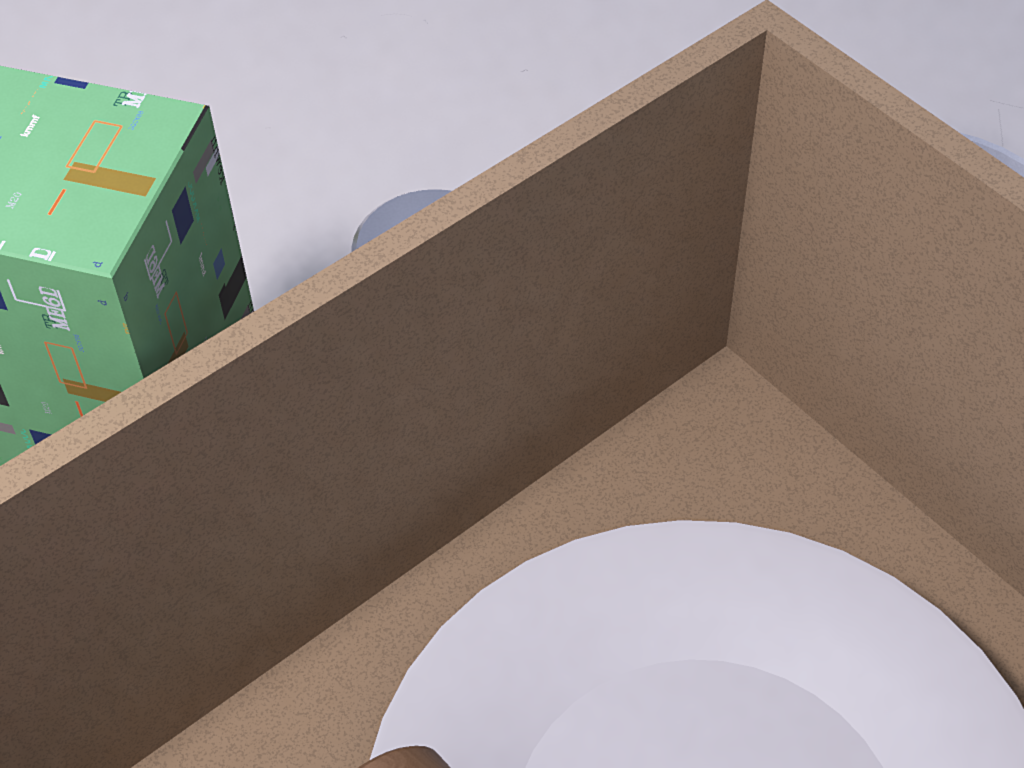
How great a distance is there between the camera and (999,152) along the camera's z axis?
70.5cm

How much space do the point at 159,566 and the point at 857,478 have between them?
0.275 meters

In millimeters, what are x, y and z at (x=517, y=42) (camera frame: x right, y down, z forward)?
(3, -163, 813)

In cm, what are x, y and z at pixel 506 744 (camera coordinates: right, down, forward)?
(-0.2, 12.3, 58.2)

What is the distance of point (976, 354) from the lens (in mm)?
566

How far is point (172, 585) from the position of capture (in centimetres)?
53.3

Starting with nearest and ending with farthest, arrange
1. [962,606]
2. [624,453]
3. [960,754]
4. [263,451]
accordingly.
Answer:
1. [263,451]
2. [960,754]
3. [962,606]
4. [624,453]

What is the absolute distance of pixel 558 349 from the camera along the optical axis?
0.603 meters

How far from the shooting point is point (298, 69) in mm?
805

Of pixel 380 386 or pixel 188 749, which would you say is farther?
pixel 188 749

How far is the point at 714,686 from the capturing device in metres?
0.597

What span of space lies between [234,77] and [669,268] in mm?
281

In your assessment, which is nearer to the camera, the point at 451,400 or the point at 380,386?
the point at 380,386

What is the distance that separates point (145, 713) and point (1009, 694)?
29.1 centimetres

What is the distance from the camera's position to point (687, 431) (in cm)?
66.9

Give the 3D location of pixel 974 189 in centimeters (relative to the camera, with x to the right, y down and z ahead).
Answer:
(14.2, -6.0, 52.3)

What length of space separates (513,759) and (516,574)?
2.61 inches

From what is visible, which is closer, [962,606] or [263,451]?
[263,451]

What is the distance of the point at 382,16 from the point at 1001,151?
0.997ft

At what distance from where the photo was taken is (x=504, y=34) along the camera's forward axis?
817 mm

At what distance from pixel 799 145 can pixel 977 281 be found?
3.12 inches

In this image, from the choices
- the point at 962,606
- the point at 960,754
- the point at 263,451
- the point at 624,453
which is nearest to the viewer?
the point at 263,451

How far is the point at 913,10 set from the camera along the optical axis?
82.2 centimetres
